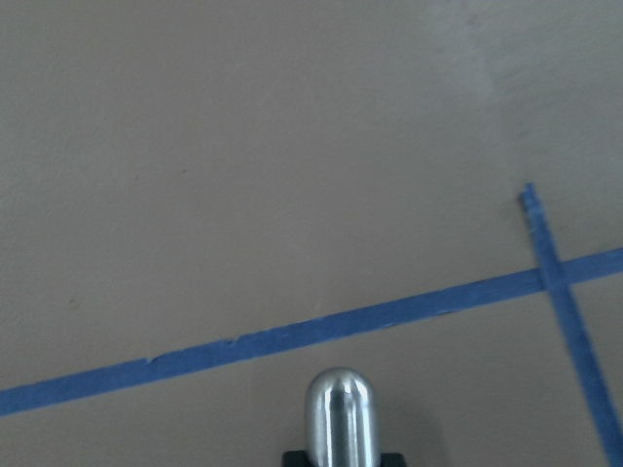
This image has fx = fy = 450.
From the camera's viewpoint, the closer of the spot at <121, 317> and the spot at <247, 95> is the spot at <121, 317>.
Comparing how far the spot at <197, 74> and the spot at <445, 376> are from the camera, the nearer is the spot at <445, 376>.
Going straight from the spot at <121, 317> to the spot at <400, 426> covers 11.9 centimetres.
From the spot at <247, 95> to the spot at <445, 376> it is 15.2 centimetres.
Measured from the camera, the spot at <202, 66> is 22.0 centimetres away.
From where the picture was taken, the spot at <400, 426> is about 17.3 centimetres away.
